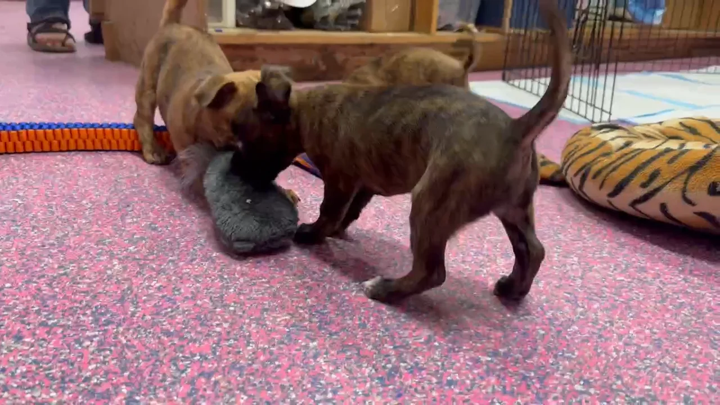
<question>How wide is the brown sandal @ (51, 28) from the gripper's point of view? (in m) Format: JSON</question>
<answer>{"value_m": 0.12}</answer>
<question>How far away does the brindle puppy @ (421, 66) sit from the point where this was shot? (in m) Format: JSON</question>
<answer>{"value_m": 2.05}</answer>
<question>Roughly how far is the brindle puppy @ (421, 66) from the brown sandal @ (51, 28) in the actual scene? (in m) Format: JSON</question>
<answer>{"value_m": 1.76}</answer>
